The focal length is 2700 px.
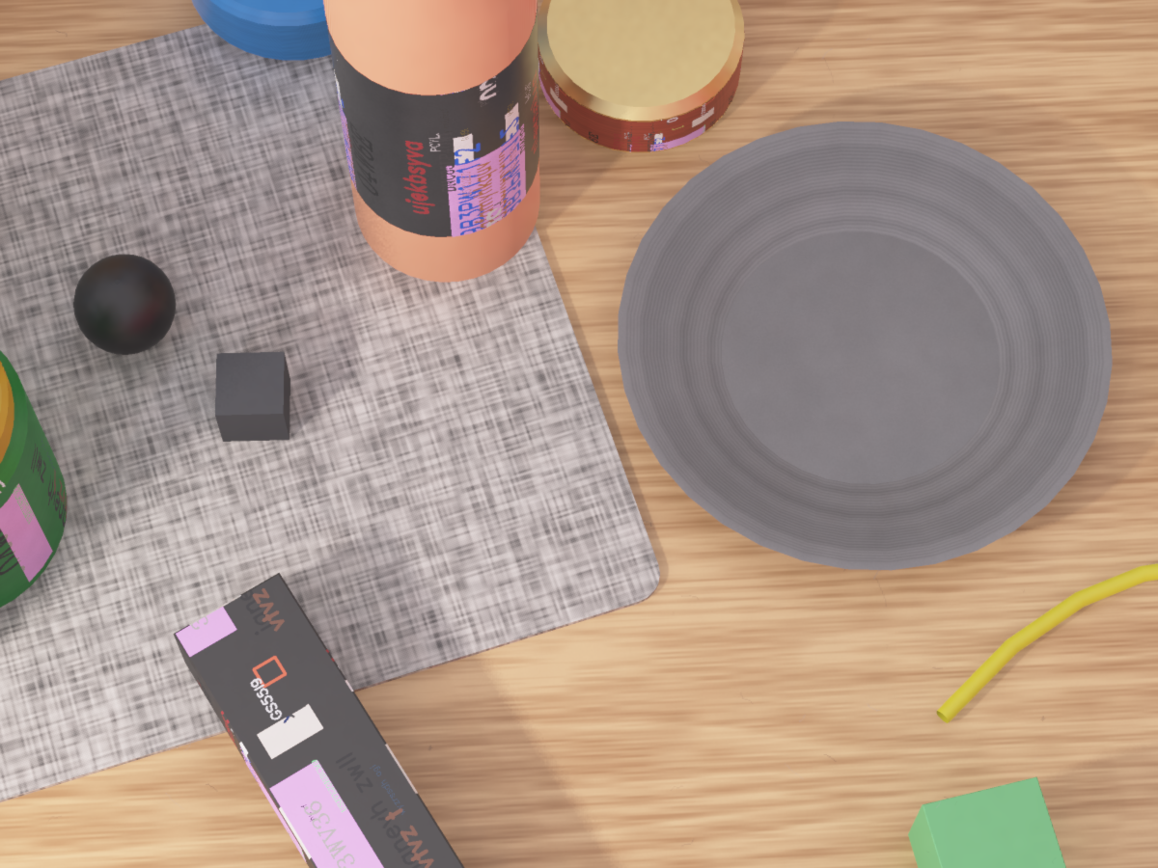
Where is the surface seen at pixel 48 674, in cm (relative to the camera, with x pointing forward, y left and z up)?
(102.4, 20.1, -9.1)

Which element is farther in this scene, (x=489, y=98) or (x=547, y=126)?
(x=547, y=126)

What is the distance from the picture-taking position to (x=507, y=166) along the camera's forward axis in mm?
1022

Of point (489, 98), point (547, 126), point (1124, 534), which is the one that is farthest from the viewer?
point (547, 126)

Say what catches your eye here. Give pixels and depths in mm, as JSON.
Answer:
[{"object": "can", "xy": [640, 68], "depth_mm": 1092}, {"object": "ball", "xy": [124, 304], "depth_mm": 1043}]

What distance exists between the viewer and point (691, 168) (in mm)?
1114

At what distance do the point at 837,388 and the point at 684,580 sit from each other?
101mm

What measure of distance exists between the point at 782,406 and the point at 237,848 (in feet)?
0.896

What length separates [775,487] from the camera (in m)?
1.048

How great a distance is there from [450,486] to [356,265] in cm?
10.4

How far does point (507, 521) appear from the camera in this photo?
1050 millimetres

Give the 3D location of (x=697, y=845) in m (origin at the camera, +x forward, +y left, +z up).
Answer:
(1.003, -0.044, -0.153)

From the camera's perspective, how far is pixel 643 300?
3.511 feet

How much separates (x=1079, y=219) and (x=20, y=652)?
0.458 m

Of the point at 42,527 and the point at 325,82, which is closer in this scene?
the point at 42,527

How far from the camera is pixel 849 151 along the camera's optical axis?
109.8 centimetres

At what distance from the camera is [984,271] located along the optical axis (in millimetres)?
1088

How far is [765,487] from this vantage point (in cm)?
104.7
